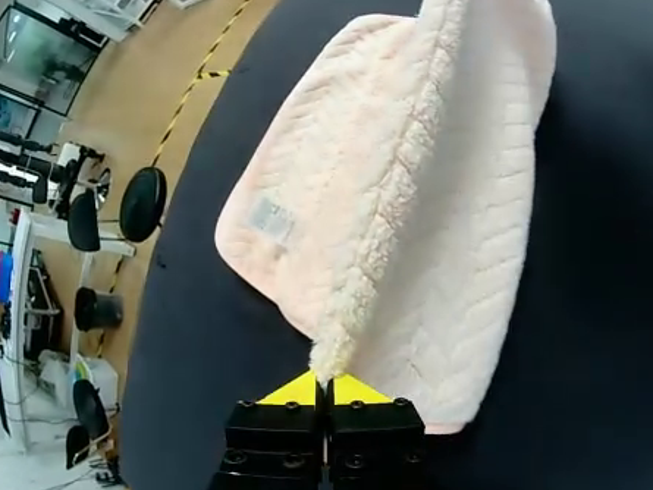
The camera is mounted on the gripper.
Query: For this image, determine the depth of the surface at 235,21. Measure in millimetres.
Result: 1642 mm or so.
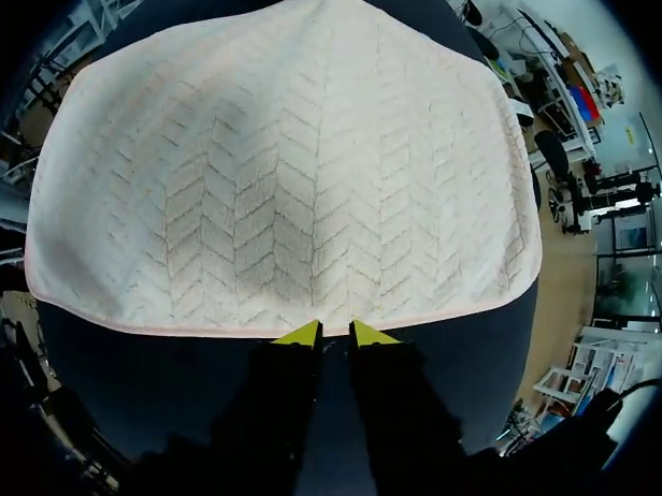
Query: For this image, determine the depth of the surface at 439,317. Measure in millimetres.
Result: 167 mm or so.
